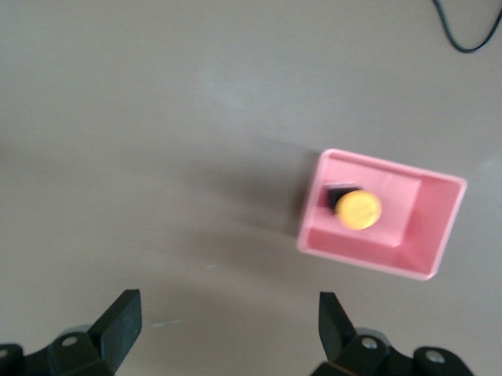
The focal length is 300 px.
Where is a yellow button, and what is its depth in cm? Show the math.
Location: (358, 209)
Edges: (339, 219), (378, 199)
Span in pixels = sqrt((378 - 339)^2 + (219 - 199)^2) = 44 px
Physical span ≈ 4.0 cm
Depth = focal length * physical span / span in pixels = 300 * 4.0 / 44 = 27.3 cm
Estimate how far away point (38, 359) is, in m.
0.10
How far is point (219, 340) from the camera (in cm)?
41.2
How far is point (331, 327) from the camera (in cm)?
12.5
